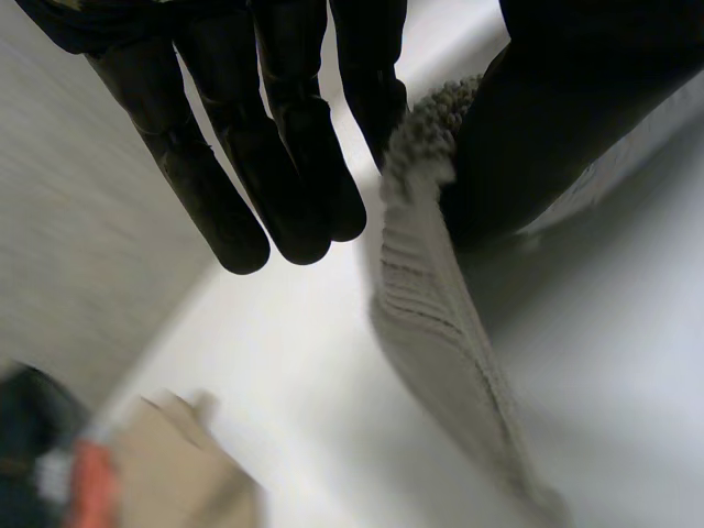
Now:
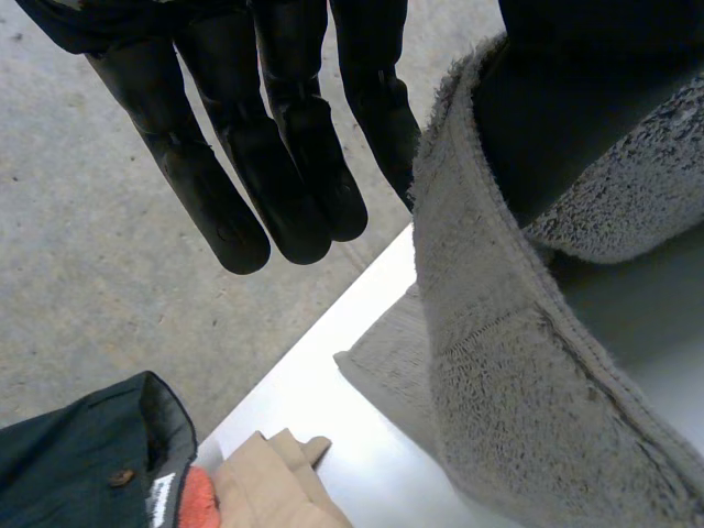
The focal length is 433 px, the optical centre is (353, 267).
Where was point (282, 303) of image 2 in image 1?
[160, 275]
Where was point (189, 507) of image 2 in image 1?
[83, 476]
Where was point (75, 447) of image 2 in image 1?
out of view
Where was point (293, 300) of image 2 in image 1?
[171, 272]
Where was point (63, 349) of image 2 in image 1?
out of view
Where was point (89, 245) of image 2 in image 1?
out of view
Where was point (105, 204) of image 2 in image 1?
out of view
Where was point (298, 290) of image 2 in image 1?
[175, 261]
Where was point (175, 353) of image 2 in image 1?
[51, 341]
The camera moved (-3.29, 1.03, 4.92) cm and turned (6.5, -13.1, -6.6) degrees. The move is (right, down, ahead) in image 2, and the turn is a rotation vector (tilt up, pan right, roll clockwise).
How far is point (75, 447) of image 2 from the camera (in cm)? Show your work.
Match in image 1: out of view, so can't triangulate
Depth by eye ≈ 34.7 cm
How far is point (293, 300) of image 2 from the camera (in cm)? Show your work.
Match in image 1: (171, 272)
Lens distortion: small
Corrected for the turn = (171, 272) rotated by (-6.5, 13.1, 6.6) degrees = (276, 305)
Disparity in x = 276 - 293 = -17 px
Pixels from centre = 276 - 353 = -77 px
Depth = (focal length × move right - pixels from centre × move ahead) / disparity = (433 × (-3.29) - (-77) × 4.92) / (-17) = (-1424.57 - (-378.84)) / (-17) = -1045.73 / (-17) = 61.5 cm
